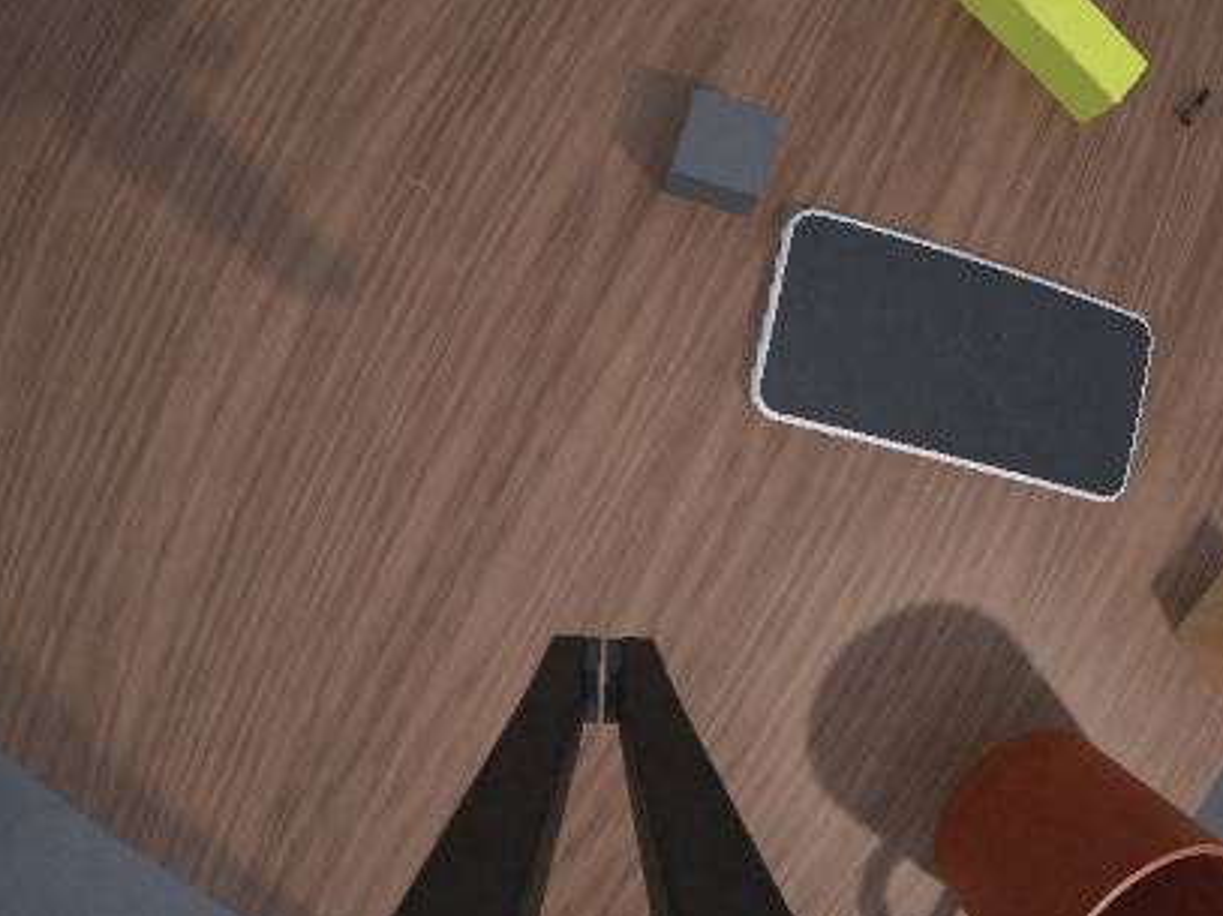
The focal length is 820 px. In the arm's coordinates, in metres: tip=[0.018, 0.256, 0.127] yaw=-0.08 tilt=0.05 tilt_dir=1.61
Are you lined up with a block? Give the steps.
Block: pixel (722, 151)
Where the gripper would land: (609, 538)
Offset right in the image ≈ 0.030 m
Offset up in the image ≈ 0.121 m
Image right, in the arm's axes = (cos(yaw), sin(yaw)) = (cos(-0.08), sin(-0.08)) = (0.997, -0.080)
Image up, in the arm's axes = (-sin(yaw), cos(yaw)) = (0.080, 0.997)
Move = offset right · image right + offset up · image up = 0.030 · (0.997, -0.080) + 0.121 · (0.080, 0.997) = (0.040, 0.118) m
Target = tip + move = (0.018, 0.256) + (0.040, 0.118) = (0.058, 0.374) m
Distance to move = √(0.040² + 0.118²) = 0.125 m
Lined up (within 0.02 m)? 0.125 ≥ 0.02, so no
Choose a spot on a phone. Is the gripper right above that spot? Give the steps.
Phone: pixel (951, 358)
Where the gripper would land: (609, 538)
Offset right in the image ≈ 0.111 m
Offset up in the image ≈ 0.064 m
Image right, in the arm's axes = (cos(yaw), sin(yaw)) = (cos(-0.08), sin(-0.08)) = (0.997, -0.080)
Image up, in the arm's axes = (-sin(yaw), cos(yaw)) = (0.080, 0.997)
Move = offset right · image right + offset up · image up = 0.111 · (0.997, -0.080) + 0.064 · (0.080, 0.997) = (0.116, 0.055) m
Target = tip + move = (0.018, 0.256) + (0.116, 0.055) = (0.134, 0.311) m
Distance to move = √(0.116² + 0.055²) = 0.128 m
Lined up (within 0.02 m)? 0.128 ≥ 0.02, so no
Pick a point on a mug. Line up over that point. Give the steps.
Mug: pixel (1056, 869)
Where the gripper would land: (609, 538)
Offset right in the image ≈ 0.136 m
Offset up in the image ≈ -0.086 m
Image right, in the arm's axes = (cos(yaw), sin(yaw)) = (cos(-0.08), sin(-0.08)) = (0.997, -0.080)
Image up, in the arm's axes = (-sin(yaw), cos(yaw)) = (0.080, 0.997)
Move = offset right · image right + offset up · image up = 0.136 · (0.997, -0.080) + (-0.086) · (0.080, 0.997) = (0.129, -0.097) m
Target = tip + move = (0.018, 0.256) + (0.129, -0.097) = (0.147, 0.159) m
Distance to move = √(0.129² + (-0.097)²) = 0.161 m
Lined up already (within 0.02 m)? 0.161 ≥ 0.02, so no
